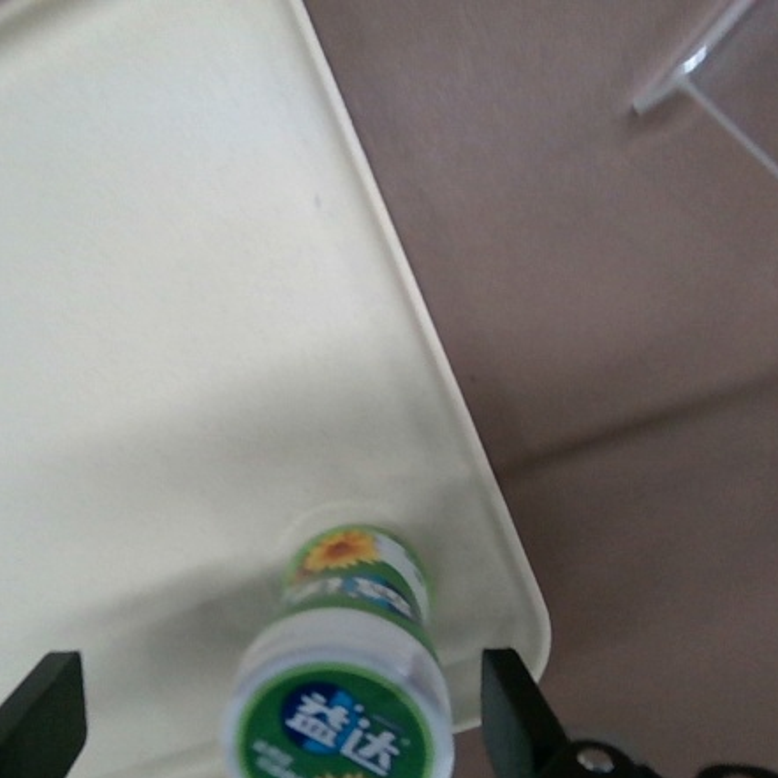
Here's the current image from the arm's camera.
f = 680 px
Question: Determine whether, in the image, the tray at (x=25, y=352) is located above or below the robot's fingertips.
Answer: The tray at (x=25, y=352) appears above the robot's fingertips in the image.

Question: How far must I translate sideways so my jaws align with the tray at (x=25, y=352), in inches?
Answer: Roughly 3.7 inches left for the tray at (x=25, y=352).

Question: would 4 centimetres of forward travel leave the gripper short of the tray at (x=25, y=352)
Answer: Yes

